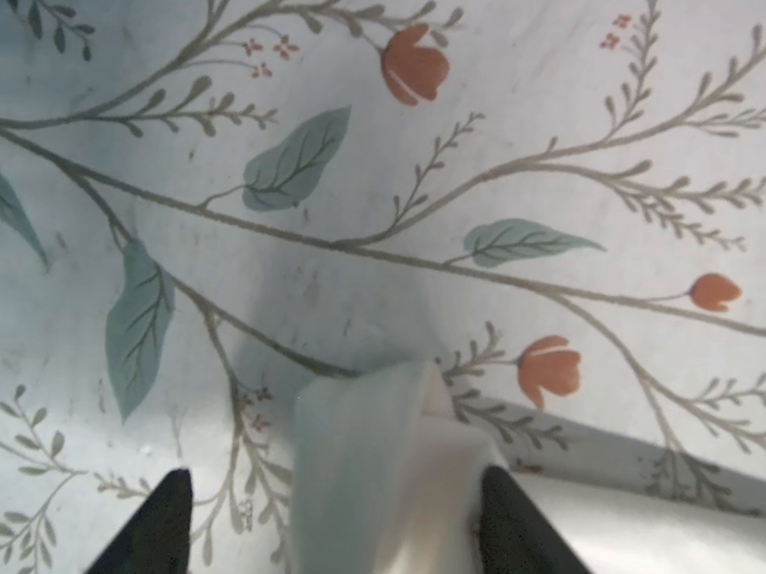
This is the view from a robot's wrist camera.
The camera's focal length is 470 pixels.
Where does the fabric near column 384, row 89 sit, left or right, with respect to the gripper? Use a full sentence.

Relative to the gripper, the fabric near column 384, row 89 is on the right.

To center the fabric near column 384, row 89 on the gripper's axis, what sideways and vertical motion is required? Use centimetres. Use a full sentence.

In the tool frame, pointing the fingers straight at the fabric near column 384, row 89 calls for a shift of 1.4cm to the right and 6.6cm up.

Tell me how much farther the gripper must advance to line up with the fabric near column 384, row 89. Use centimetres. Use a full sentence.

Along where the gripper points, the separation between its tips and the fabric near column 384, row 89 is 5.0cm.

